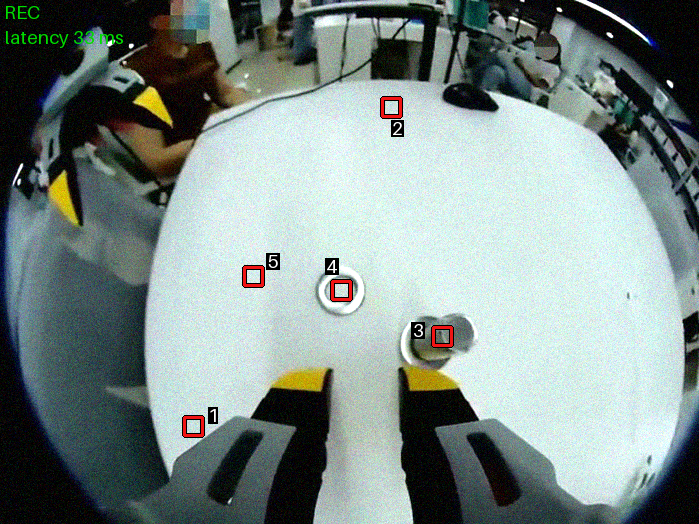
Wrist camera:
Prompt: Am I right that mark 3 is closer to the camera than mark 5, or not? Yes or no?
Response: yes

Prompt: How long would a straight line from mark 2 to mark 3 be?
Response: ~12.7 inches

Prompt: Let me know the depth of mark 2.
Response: ~10.9 inches

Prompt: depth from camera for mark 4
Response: ~6.6 inches

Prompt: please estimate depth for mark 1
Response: ~4.7 inches

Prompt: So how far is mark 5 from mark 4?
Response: ~2.8 inches

